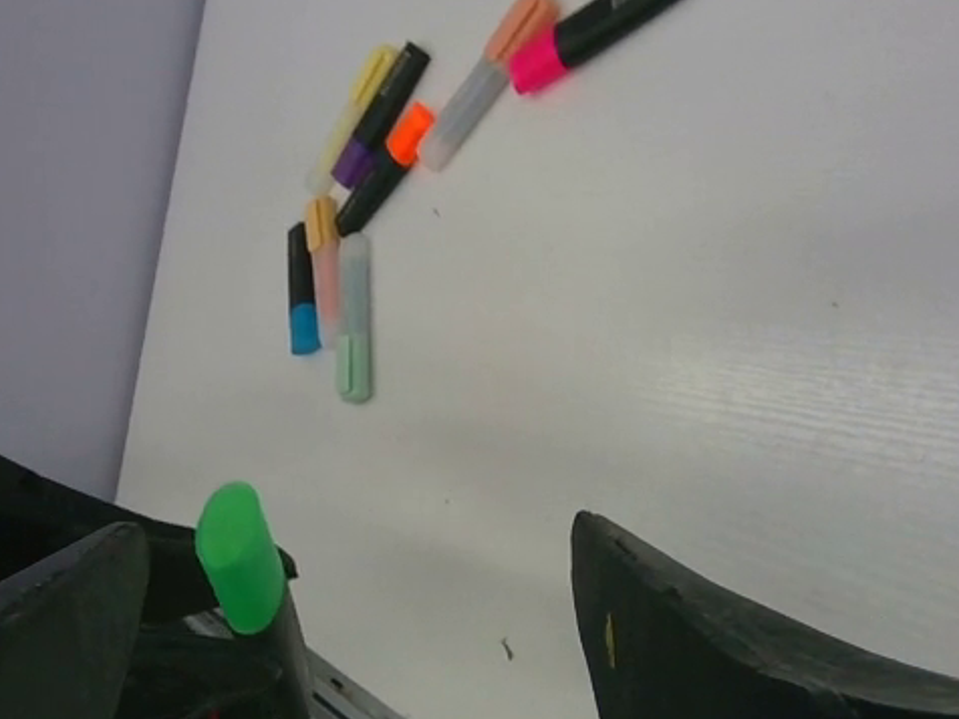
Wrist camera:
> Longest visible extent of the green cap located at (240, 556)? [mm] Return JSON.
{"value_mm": 38}
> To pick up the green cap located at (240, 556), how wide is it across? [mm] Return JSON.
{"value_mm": 18}
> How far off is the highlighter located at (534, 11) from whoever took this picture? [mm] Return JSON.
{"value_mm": 430}
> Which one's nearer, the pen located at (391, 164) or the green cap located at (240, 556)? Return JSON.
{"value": "green cap"}
